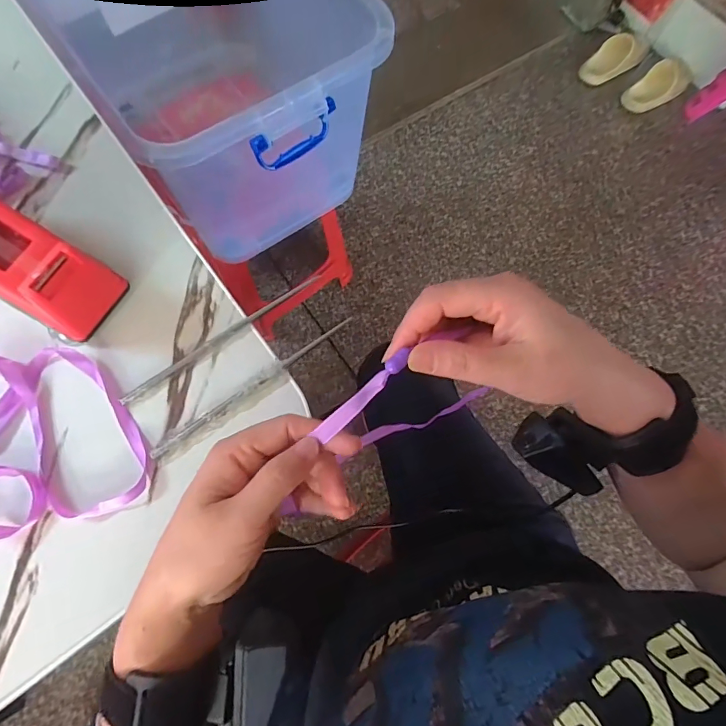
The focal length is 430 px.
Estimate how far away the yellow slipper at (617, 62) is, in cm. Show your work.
Opposite edges: (588, 85), (637, 36)
Actual size across the line of sight ≈ 20.8 cm
Size in the image = √((637 − 588)² + (85 − 36)²) = 69 px
Distance = focal length × actual size / size in the image = 430 × 20.8 / 69 = 129.6 cm
